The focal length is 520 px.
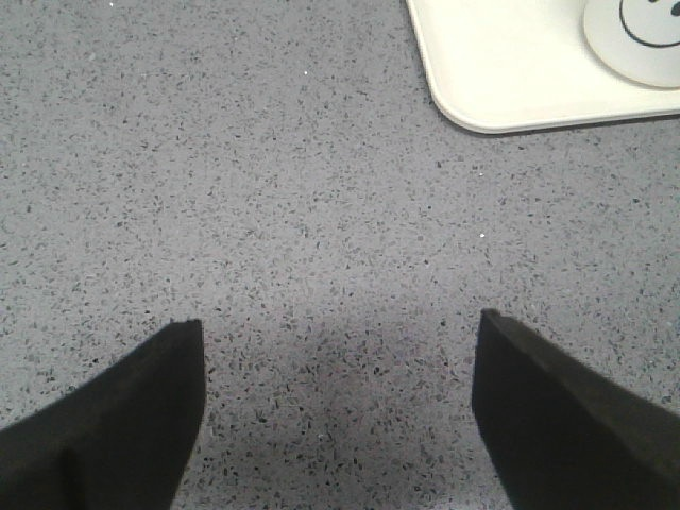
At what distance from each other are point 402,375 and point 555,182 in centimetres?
13.9

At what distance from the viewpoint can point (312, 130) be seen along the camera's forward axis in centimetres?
29.8

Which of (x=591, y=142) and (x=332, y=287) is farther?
(x=591, y=142)

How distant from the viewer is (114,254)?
10.32 inches

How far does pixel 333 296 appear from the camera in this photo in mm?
257

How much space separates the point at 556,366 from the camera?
0.087 meters

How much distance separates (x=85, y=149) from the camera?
0.939 ft

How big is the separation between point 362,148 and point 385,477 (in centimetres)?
16.8

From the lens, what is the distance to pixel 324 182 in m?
0.284

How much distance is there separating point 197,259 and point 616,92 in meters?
0.263

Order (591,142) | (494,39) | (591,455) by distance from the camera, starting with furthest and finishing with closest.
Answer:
(494,39) → (591,142) → (591,455)

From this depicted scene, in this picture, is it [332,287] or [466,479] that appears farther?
[332,287]

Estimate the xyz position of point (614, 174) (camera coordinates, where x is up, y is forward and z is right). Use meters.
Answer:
(0.032, 0.294, 0.153)

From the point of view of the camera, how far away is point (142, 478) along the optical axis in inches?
3.28

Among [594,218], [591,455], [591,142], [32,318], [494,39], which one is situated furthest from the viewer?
[494,39]

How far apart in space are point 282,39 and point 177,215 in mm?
131

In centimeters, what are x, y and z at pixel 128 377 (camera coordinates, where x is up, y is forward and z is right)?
(-2.4, 8.5, -3.5)

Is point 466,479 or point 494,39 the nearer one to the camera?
point 466,479

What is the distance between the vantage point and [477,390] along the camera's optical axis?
0.112m

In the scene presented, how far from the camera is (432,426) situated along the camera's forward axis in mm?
234

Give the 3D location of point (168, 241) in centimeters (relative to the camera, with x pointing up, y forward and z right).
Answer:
(-0.5, 26.6, -8.8)

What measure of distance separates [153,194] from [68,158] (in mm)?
52

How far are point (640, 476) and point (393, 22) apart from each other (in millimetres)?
315
